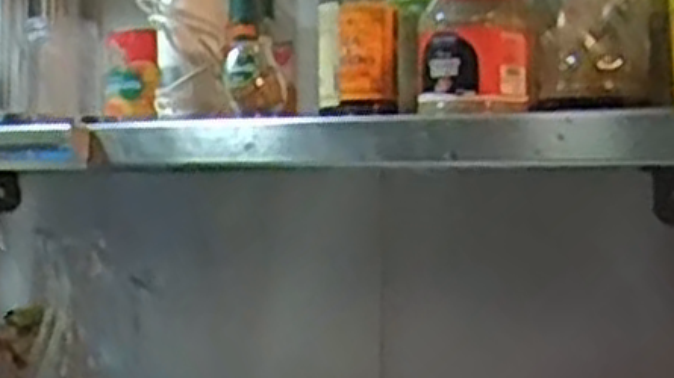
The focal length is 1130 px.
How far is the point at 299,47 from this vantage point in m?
1.110

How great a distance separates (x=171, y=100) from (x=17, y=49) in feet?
1.400

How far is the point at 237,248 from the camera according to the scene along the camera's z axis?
1215 millimetres

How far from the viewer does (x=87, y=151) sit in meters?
0.909

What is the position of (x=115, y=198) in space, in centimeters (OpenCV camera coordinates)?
(-24.5, 1.1, 127.0)

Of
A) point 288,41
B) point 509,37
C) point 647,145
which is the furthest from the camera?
point 288,41

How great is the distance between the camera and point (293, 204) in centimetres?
113.9

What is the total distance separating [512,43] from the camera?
2.659ft

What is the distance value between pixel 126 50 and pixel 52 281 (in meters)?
0.250

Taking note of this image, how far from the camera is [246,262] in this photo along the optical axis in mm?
1215

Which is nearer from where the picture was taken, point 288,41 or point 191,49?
point 191,49

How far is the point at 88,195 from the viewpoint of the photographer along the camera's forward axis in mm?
1286

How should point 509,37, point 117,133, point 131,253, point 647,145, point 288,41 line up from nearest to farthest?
point 647,145 < point 509,37 < point 117,133 < point 288,41 < point 131,253

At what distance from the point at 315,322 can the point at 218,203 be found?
0.163 meters

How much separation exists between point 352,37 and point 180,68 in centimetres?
18.4

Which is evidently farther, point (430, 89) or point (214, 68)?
point (214, 68)

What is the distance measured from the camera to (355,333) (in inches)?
45.36

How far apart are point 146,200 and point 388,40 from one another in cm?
46.7

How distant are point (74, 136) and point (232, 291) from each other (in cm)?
37.1

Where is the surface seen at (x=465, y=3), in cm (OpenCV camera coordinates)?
(9.5, -13.7, 83.2)

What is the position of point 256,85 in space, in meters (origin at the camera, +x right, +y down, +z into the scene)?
(-0.064, -0.083, 0.914)

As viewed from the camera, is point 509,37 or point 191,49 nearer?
point 509,37

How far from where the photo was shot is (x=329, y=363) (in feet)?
3.894
